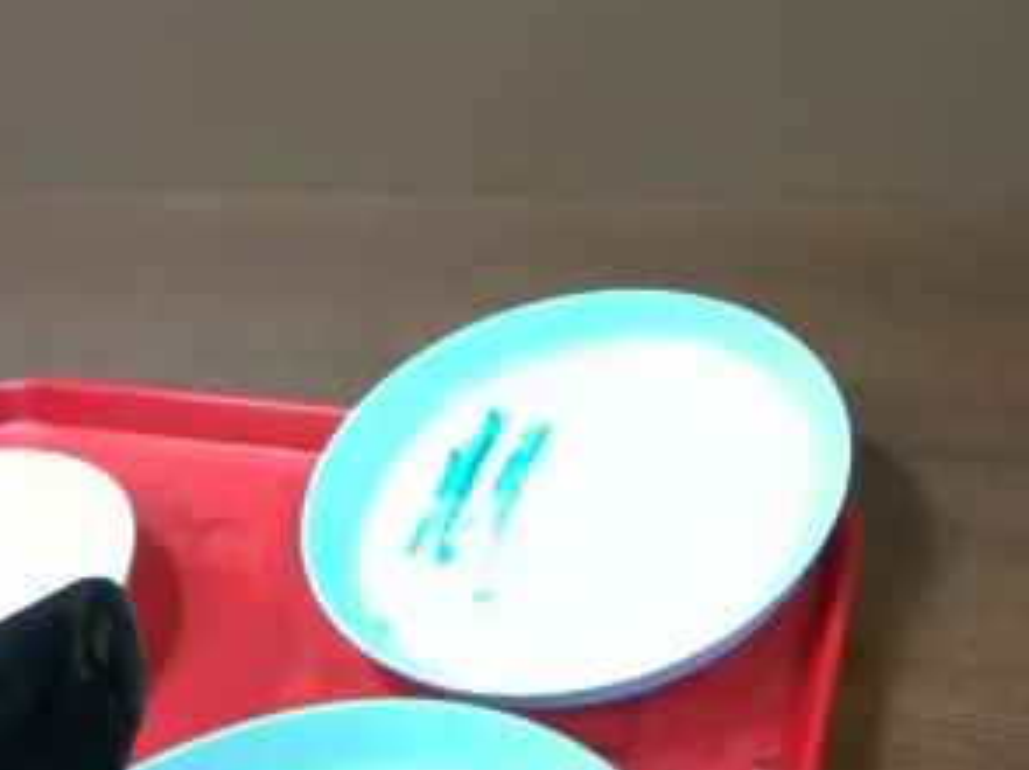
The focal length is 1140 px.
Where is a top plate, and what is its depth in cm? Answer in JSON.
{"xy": [575, 491], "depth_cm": 39.3}
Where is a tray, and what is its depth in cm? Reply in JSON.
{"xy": [211, 453], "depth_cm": 45.8}
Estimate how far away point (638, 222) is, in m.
0.632
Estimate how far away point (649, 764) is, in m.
0.303
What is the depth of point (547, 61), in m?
0.645
